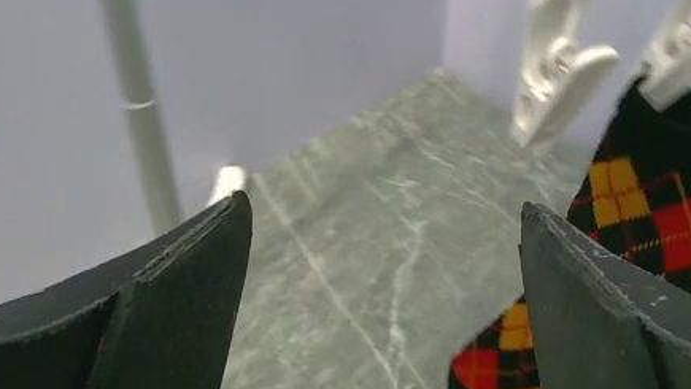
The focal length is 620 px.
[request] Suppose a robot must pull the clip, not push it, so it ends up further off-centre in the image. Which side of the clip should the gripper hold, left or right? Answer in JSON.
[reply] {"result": "right"}
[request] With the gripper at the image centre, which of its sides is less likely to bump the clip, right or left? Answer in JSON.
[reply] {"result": "left"}
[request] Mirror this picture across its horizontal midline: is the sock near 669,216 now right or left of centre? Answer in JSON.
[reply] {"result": "right"}
